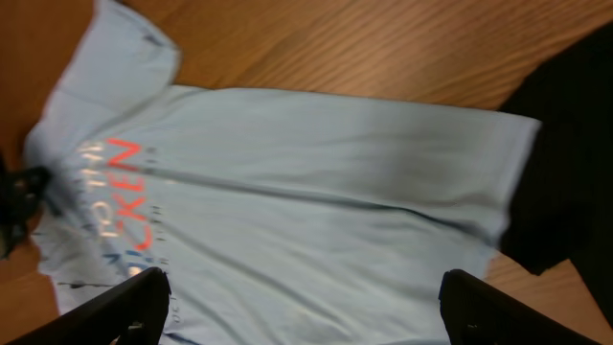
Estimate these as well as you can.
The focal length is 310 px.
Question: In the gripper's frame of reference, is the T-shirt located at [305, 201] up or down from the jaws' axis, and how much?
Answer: You'd move 123 millimetres down.

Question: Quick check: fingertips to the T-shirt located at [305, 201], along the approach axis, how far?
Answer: 262 millimetres or so.

